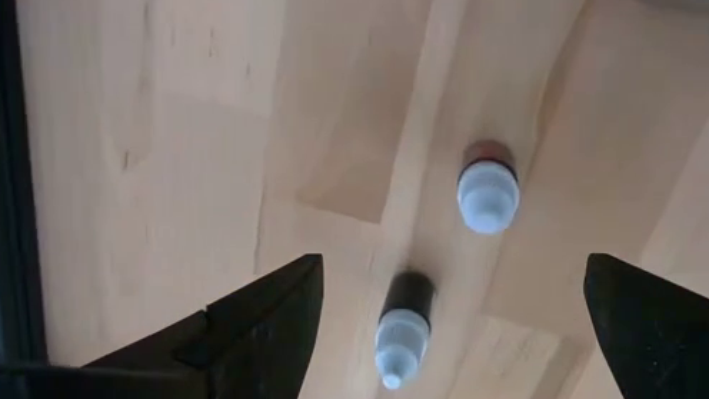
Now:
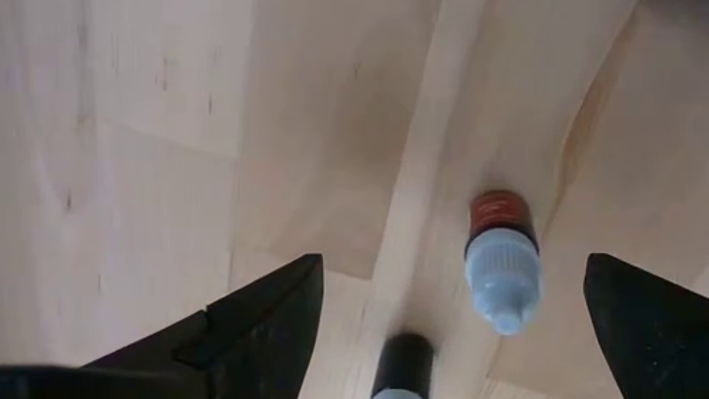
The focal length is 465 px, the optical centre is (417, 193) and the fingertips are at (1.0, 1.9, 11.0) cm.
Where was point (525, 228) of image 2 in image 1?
[508, 169]
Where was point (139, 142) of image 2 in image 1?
[188, 104]
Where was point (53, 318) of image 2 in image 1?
[107, 269]
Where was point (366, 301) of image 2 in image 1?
[376, 241]
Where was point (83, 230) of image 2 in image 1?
[137, 186]
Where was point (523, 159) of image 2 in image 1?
[507, 113]
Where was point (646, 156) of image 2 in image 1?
[608, 110]
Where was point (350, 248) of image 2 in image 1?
[363, 195]
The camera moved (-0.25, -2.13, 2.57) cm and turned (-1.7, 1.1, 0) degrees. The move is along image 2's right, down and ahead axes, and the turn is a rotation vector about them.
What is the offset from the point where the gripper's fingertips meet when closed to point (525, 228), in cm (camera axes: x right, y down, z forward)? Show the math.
In image 1: (508, 169)
Lens distortion: small
Corrected for the turn = (508, 169) rotated by (1.7, -1.1, 0) degrees = (499, 155)
Parallax in y = 155 - 228 = -73 px
Pixels from centre = 155 - 193 = -38 px
Depth = (focal length × move down - pixels from centre × move ahead) / parallax = (465 × (-2.13) - (-38) × 2.57) / (-73) = (-990.45 - (-97.66)) / (-73) = -892.79 / (-73) = 12.2 cm
Right of the camera = (x - centre x) × depth / focal length = (525 - 417) × 12.2 / 465 = 2.8 cm
Down from the camera = (y - centre y) × depth / focal length = (228 - 193) × 12.2 / 465 = 0.9 cm
Offset = (right, down, depth) - fingertips = (2.8, 0.9, 12.2) - (1.0, 1.9, 11.0) = (1.8, -1.0, 1.2) cm
Between the fingers? no
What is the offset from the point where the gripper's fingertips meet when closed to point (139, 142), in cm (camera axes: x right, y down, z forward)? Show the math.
In image 1: (188, 104)
Lens distortion: small
Corrected for the turn = (188, 104) rotated by (1.7, -1.1, 0) degrees = (175, 89)
Parallax in y = 89 - 142 = -53 px
Pixels from centre = 89 - 193 = -104 px
Depth = (focal length × move down - pixels from centre × move ahead) / parallax = (465 × (-2.13) - (-104) × 2.57) / (-53) = (-990.45 - (-267.28)) / (-53) = -723.17 / (-53) = 13.6 cm
Right of the camera = (x - centre x) × depth / focal length = (139 - 417) × 13.6 / 465 = -8.1 cm
Down from the camera = (y - centre y) × depth / focal length = (142 - 193) × 13.6 / 465 = -1.5 cm
Offset = (right, down, depth) - fingertips = (-8.1, -1.5, 13.6) - (1.0, 1.9, 11.0) = (-9.1, -3.4, 2.6) cm
Between the fingers? no
